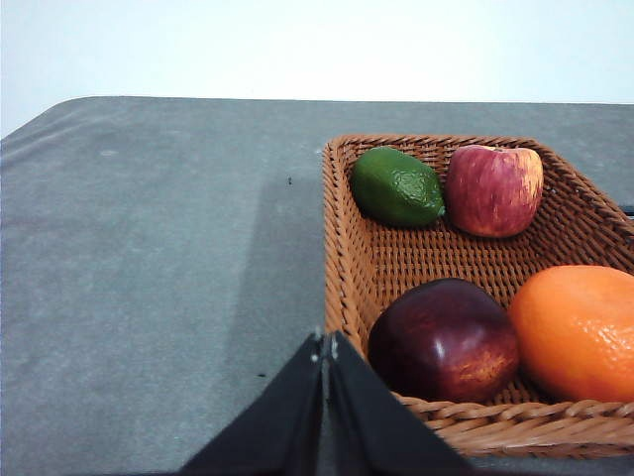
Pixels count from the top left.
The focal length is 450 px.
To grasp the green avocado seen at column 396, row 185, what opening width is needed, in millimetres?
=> 56 millimetres.
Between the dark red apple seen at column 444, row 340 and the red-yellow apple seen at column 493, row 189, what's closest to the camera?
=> The dark red apple.
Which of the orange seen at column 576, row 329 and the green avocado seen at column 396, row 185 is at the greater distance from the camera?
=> The green avocado.
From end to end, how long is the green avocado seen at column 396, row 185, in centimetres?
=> 8.0 centimetres.
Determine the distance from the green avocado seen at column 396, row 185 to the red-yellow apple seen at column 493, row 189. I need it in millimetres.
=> 70 millimetres.
